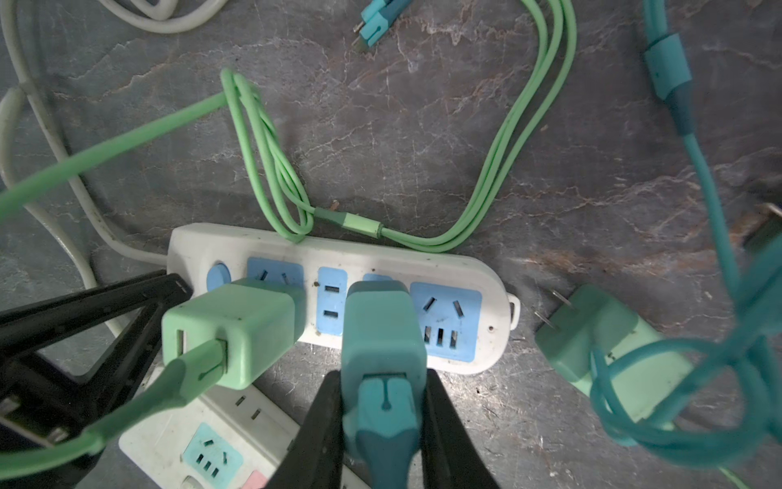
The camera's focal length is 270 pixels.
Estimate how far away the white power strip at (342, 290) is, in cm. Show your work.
True size ≈ 5.3 cm
Endpoints: (333, 347), (350, 242)
Size in the image = √((350 - 333)² + (347 - 242)²) = 106 px
Distance = focal length · true size / size in the image = 270 · 5.3 / 106 = 13.5 cm
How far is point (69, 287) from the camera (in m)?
0.217
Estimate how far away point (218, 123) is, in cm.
17.5
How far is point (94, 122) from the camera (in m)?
0.194
